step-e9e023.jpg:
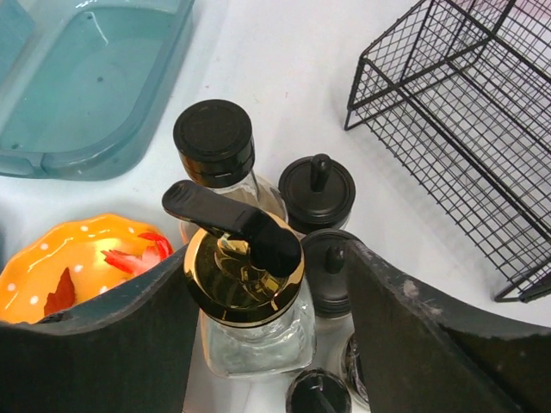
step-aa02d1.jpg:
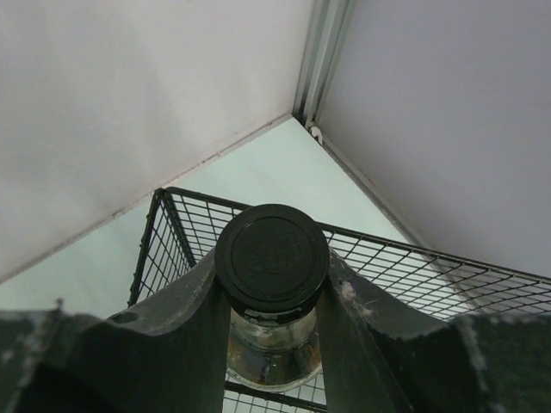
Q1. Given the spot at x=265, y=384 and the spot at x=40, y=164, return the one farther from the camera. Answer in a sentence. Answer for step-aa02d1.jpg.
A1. In terms of distance to the camera, between the spot at x=265, y=384 and the spot at x=40, y=164 the larger belongs to the spot at x=40, y=164.

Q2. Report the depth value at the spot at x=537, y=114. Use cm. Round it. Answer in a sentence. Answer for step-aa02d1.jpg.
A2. The depth at the spot at x=537, y=114 is 29 cm.

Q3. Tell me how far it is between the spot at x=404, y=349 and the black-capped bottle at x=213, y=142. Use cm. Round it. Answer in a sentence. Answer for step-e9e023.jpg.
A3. The segment joining the spot at x=404, y=349 and the black-capped bottle at x=213, y=142 has a length of 10 cm.

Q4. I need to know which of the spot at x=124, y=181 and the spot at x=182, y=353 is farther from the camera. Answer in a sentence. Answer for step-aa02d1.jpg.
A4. Comparing how far the spot at x=124, y=181 and the spot at x=182, y=353 are from the camera, the farther is the spot at x=124, y=181.

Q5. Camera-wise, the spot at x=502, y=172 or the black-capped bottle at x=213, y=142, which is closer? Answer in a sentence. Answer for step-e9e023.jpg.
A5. In the depth comparison of the spot at x=502, y=172 and the black-capped bottle at x=213, y=142, the closer one is the black-capped bottle at x=213, y=142.

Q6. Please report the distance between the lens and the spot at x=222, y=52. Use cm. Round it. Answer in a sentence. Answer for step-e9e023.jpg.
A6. Judging by eye, the spot at x=222, y=52 is 52 cm from the camera.

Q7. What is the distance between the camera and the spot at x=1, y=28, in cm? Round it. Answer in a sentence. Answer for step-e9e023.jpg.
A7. Seen from the camera, the spot at x=1, y=28 lies at a depth of 45 cm.

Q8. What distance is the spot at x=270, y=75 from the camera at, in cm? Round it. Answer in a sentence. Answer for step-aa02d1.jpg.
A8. Judging by eye, the spot at x=270, y=75 is 44 cm from the camera.

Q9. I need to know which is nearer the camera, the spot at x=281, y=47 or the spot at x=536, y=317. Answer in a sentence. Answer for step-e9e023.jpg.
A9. Measured from the camera, the closer of the spot at x=281, y=47 and the spot at x=536, y=317 is the spot at x=536, y=317.

